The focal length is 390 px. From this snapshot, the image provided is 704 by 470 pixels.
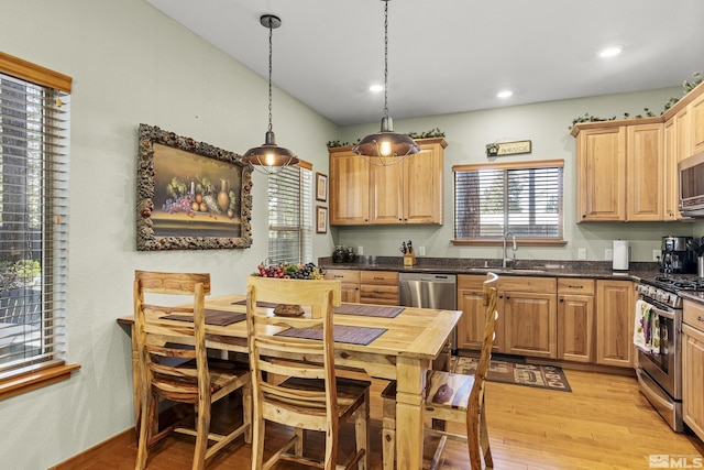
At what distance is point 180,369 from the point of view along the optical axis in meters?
2.06

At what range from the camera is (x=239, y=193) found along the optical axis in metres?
3.42

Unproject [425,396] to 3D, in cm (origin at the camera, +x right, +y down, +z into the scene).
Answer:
(36, 80, 194)

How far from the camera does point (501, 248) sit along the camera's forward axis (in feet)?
15.3

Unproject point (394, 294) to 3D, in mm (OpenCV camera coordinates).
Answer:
(473, 664, 4387)

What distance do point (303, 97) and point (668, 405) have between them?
4.14 meters

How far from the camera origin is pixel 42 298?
6.75 feet

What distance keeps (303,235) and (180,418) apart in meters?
2.34

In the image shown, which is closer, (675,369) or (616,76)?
(675,369)

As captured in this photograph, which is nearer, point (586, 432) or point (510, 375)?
point (586, 432)

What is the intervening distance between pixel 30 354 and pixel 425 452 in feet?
7.28

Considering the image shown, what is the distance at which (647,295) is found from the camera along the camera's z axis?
307 centimetres

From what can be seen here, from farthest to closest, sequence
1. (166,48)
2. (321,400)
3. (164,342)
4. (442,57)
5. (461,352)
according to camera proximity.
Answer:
(461,352) > (442,57) > (166,48) > (164,342) > (321,400)

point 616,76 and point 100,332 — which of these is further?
point 616,76

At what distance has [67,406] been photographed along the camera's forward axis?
212 cm

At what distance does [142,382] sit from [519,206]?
4122mm

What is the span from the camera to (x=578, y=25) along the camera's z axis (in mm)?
2871

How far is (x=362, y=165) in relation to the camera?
4961 mm

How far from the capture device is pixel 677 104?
3395mm

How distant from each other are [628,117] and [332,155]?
3287 mm

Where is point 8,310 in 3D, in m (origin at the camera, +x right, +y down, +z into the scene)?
(-1.66, 0.37, 1.90)

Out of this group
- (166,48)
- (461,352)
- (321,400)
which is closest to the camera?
(321,400)

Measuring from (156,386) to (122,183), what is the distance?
1.24m
